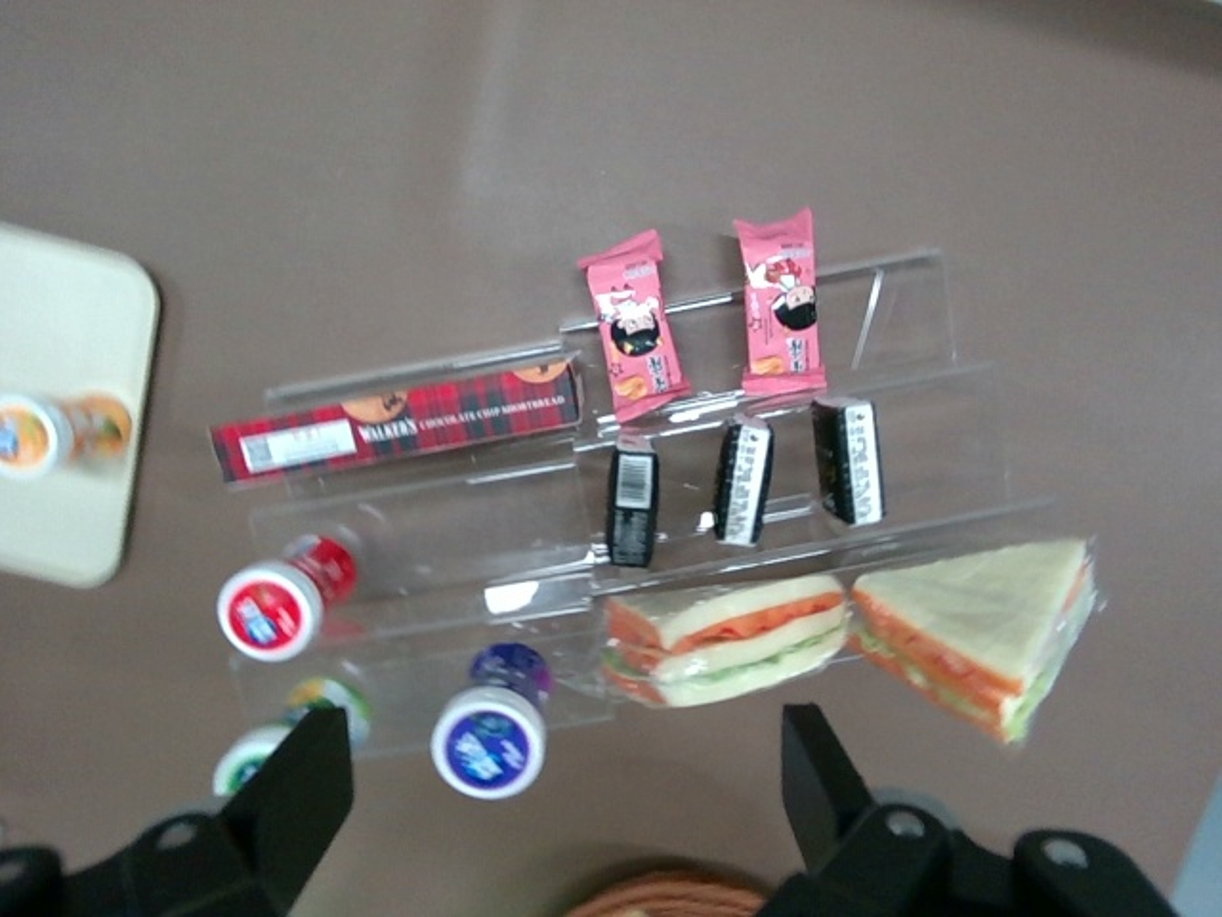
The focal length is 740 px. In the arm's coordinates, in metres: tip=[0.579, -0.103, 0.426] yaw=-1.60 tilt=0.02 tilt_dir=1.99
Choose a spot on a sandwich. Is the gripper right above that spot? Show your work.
Sandwich: pixel (978, 629)
Where the gripper would land: (616, 481)
Offset right in the image ≈ 0.183 m
Offset up in the image ≈ -0.066 m
Image right, in the arm's axes = (cos(yaw), sin(yaw)) = (cos(-1.60), sin(-1.60)) = (-0.029, -1.000)
Image up, in the arm's axes = (-sin(yaw), cos(yaw)) = (1.000, -0.029)
Move = offset right × image right + offset up × image up = 0.183 × (-0.029, -1.000) + (-0.066) × (1.000, -0.029) = (-0.071, -0.181) m
New position = tip + move = (0.579, -0.103) + (-0.071, -0.181) = (0.508, -0.284) m
Distance to move = √((-0.071)² + (-0.181)²) = 0.194 m
Lined up (within 0.02 m)? 0.194 ≥ 0.02, so no
